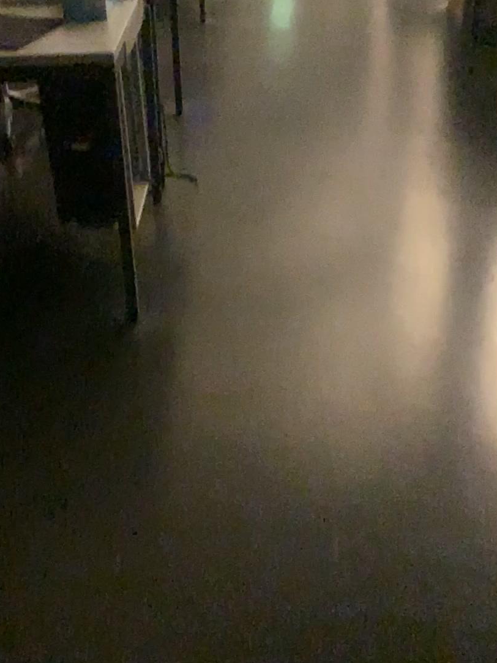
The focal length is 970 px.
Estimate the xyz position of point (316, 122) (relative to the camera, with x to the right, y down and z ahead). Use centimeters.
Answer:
(27, -83, 386)

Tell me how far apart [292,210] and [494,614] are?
1.69 meters

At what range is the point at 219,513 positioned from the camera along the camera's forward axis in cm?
197

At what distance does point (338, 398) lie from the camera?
2284 mm

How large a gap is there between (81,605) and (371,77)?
3.16m

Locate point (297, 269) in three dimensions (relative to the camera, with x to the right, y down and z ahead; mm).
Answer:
(141, -179, 2812)

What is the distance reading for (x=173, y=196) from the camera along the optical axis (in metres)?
3.28

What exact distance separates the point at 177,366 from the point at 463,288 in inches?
32.9

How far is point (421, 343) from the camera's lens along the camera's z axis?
2.47 meters

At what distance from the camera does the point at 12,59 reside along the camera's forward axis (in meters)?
2.29

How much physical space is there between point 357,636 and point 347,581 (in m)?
0.12

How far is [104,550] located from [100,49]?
1.21 meters

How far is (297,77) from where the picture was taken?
4369mm

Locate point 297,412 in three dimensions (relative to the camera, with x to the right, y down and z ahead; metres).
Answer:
(0.11, 0.18, 2.24)

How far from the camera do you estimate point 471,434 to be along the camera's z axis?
2.17 m

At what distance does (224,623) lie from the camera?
5.67 feet

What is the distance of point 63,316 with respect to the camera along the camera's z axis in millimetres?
2626
